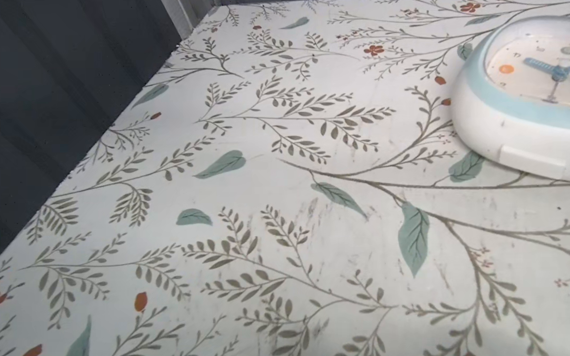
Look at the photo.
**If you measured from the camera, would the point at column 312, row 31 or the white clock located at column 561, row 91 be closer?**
The white clock located at column 561, row 91.

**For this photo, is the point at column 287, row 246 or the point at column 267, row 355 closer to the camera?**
The point at column 267, row 355.

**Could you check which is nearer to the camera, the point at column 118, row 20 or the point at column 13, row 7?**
The point at column 13, row 7.

